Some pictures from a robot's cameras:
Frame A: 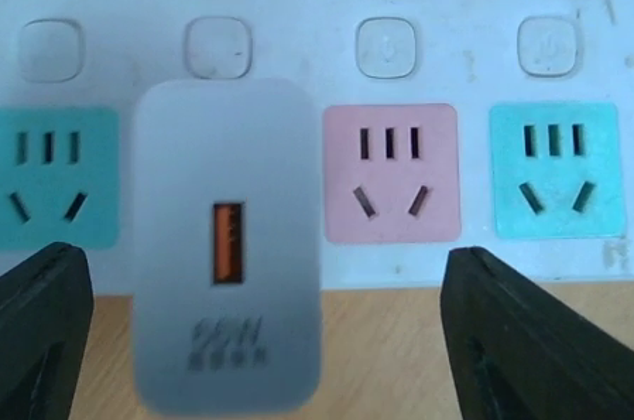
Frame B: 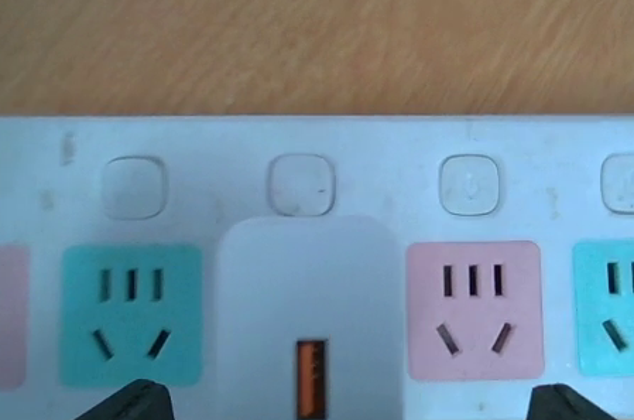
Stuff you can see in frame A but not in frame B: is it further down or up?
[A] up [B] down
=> B
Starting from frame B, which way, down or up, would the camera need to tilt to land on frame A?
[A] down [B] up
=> A
